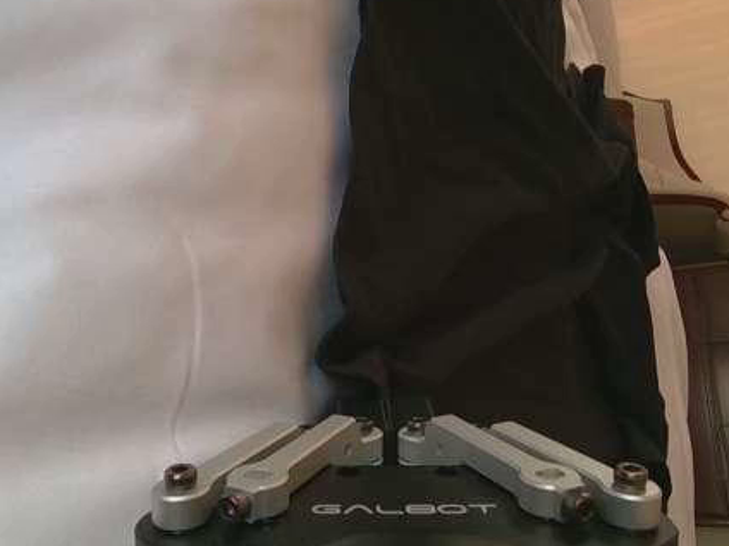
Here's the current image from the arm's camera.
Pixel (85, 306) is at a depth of six inches.
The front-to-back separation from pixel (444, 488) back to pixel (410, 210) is five inches.
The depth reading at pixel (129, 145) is seven inches.
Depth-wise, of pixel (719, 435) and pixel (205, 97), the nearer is pixel (205, 97).
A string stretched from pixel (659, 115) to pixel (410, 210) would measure one hundred fifty-nine inches.
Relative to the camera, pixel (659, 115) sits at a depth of one hundred fifty-one inches.
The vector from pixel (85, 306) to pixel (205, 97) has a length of three inches.
